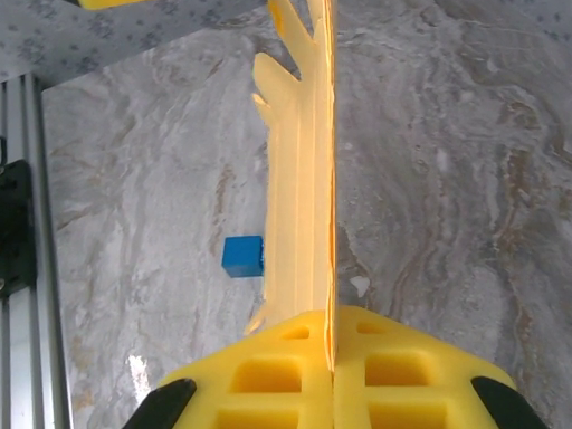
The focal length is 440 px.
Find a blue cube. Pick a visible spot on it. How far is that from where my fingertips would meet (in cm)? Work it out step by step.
Where the fingertips would meet: pixel (332, 329), depth ~ 9.3 cm
Blue cube: pixel (242, 254), depth ~ 43.7 cm
Ahead = object depth - fingertip depth = 43.7 - 9.3 = 34.4 cm
Right of the fingertips ~ -8.6 cm
Down from the fingertips ~ 5.4 cm
Distance = sqrt(ahead**2 + right**2 + down**2) = sqrt(34.4**2 + (-8.6)**2 + 5.4**2) = 35.9 cm
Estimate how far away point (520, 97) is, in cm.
55.8
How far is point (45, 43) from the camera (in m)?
0.705
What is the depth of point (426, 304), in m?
0.417
